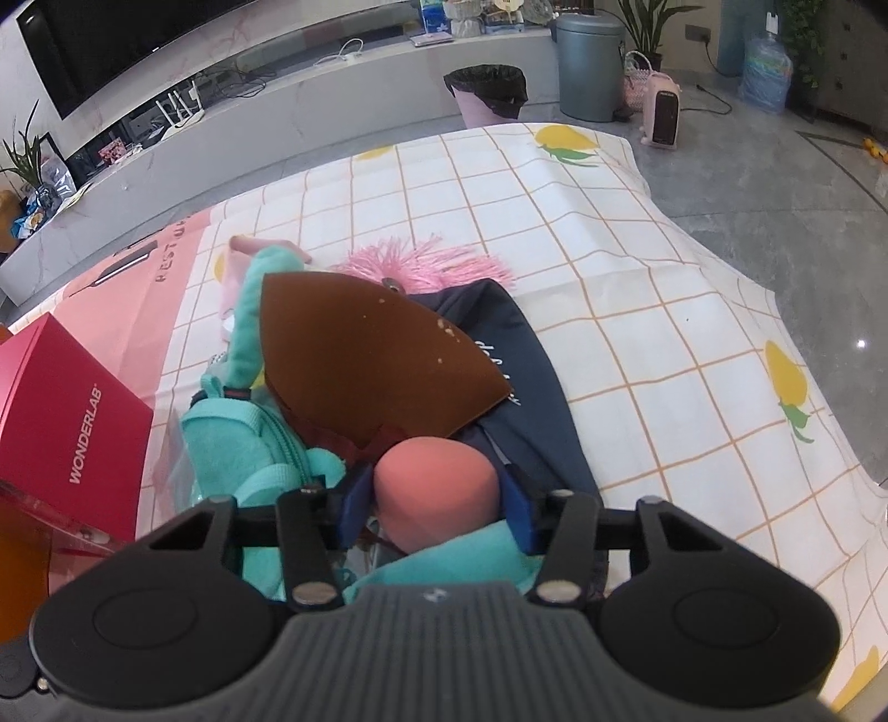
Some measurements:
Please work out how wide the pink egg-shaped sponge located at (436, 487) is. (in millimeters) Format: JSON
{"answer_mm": 38}
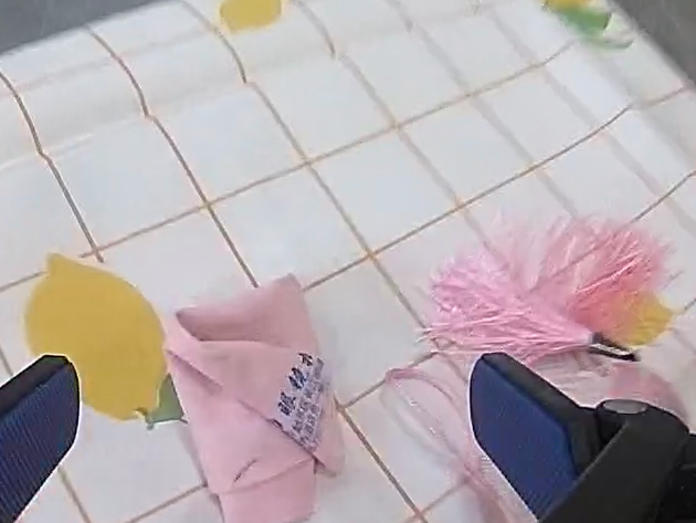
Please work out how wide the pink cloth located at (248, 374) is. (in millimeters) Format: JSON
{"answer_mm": 46}
